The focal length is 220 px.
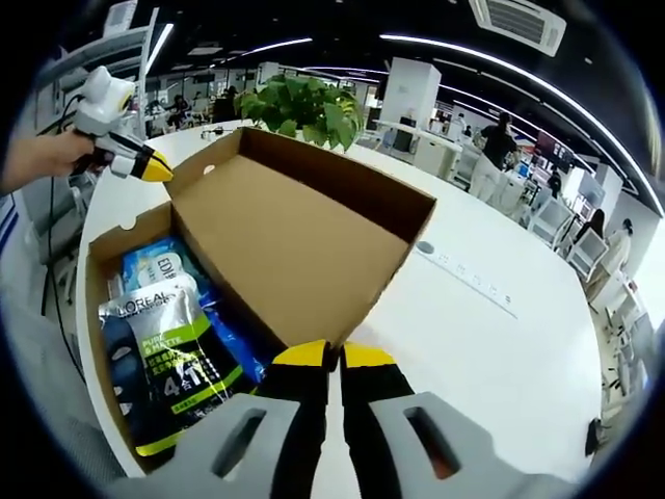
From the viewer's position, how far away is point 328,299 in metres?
0.161

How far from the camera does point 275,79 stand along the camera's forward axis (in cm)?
42.9

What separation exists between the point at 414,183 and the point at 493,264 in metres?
0.411

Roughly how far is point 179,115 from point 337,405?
6.006 meters

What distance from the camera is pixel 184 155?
2.204 ft

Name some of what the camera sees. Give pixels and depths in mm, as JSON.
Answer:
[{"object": "green-and-black pouch", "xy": [166, 348], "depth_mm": 127}, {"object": "power strip", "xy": [468, 276], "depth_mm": 364}]

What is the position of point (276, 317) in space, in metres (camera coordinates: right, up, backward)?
(-0.042, -0.053, -0.153)

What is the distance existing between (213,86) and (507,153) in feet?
22.029

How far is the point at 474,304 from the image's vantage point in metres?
0.309

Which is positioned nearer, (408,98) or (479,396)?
(479,396)

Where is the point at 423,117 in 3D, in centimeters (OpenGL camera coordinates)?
(219.9, 313.6, -439.1)

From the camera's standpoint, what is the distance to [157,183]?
47.1 cm

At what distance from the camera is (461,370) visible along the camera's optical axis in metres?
0.214

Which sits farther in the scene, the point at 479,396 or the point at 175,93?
the point at 175,93

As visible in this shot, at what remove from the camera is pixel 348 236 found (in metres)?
0.192

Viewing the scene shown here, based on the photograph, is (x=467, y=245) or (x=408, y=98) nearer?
(x=467, y=245)

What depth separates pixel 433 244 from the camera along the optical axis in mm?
427

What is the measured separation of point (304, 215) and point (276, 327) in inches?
4.26
